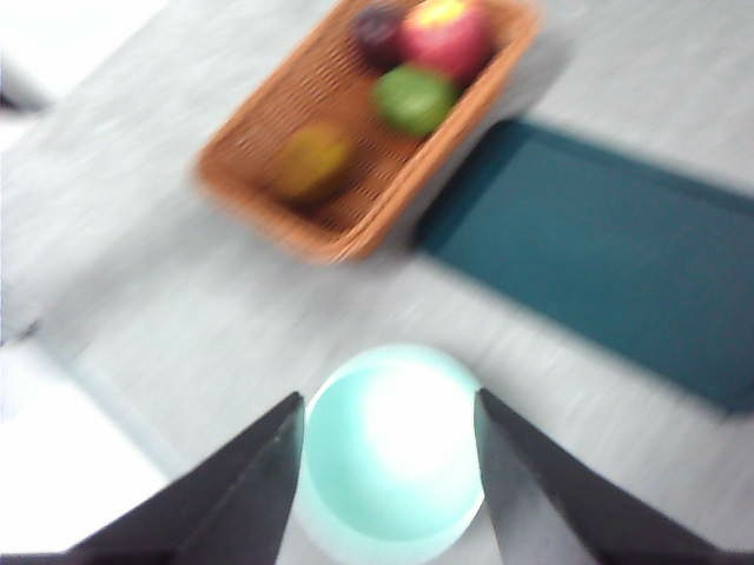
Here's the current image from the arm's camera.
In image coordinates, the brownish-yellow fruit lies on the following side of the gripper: left.
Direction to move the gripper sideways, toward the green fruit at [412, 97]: right.
